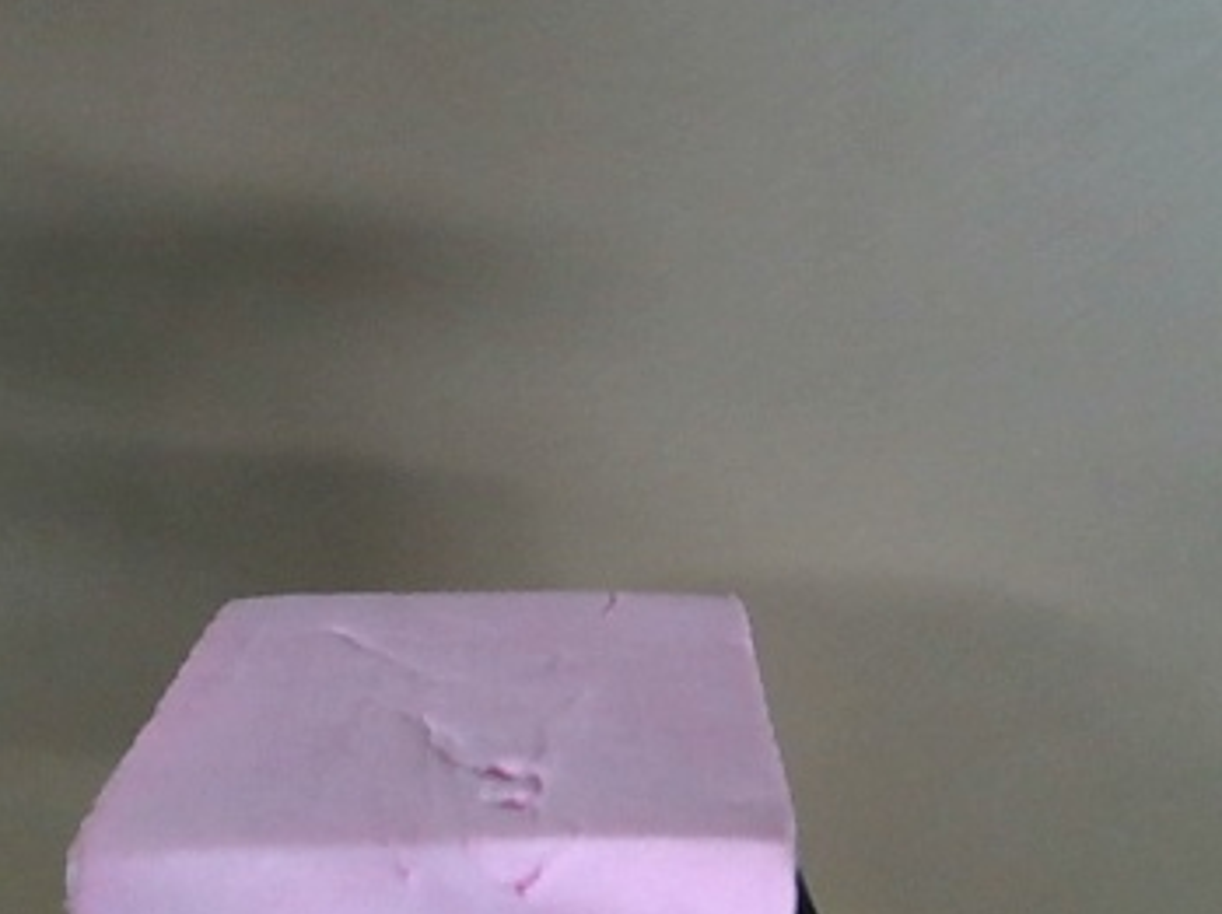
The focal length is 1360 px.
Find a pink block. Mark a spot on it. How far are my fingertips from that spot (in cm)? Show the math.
Where the fingertips would meet: pixel (475, 873), depth ≈ 16.4 cm
Pink block: pixel (435, 866), depth ≈ 10.9 cm
Ahead = object depth − fingertip depth = 10.9 − 16.4 = -5.5 cm
Right of the fingertips ≈ 0.0 cm
Down from the fingertips ≈ -2.1 cm
Straight-line distance = √(ahead² + right² + down²) = √((-5.5)² + 0.0² + (-2.1)²) = 5.9 cm
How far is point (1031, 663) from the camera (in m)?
0.265
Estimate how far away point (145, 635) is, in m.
0.292
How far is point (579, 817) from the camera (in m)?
0.112
